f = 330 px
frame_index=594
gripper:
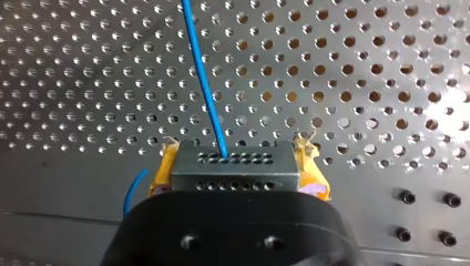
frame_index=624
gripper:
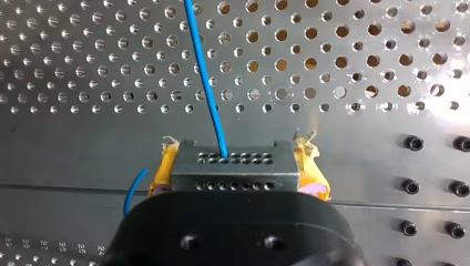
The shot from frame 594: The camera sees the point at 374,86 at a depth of 26 centimetres.
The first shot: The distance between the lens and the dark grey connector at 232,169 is 11 centimetres.
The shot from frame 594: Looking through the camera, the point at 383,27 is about 26 centimetres away.
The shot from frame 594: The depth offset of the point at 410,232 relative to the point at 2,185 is -9 centimetres.
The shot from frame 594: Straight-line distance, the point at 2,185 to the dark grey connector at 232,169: 36 centimetres.
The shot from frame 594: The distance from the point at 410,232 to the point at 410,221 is 1 centimetre.
